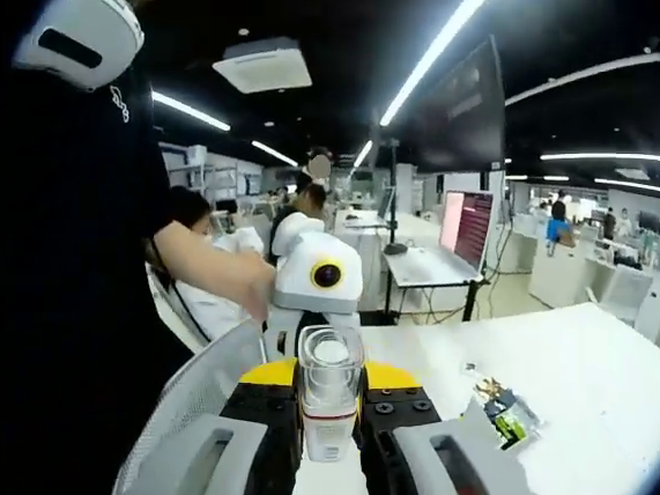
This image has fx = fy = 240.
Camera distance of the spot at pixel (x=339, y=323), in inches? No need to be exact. 9 in
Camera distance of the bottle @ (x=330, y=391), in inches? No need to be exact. 4 in
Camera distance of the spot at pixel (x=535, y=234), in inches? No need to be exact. 89 in
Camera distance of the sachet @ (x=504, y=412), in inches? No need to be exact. 11 in
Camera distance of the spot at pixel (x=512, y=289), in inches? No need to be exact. 97 in
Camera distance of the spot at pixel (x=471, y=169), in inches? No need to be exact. 22 in
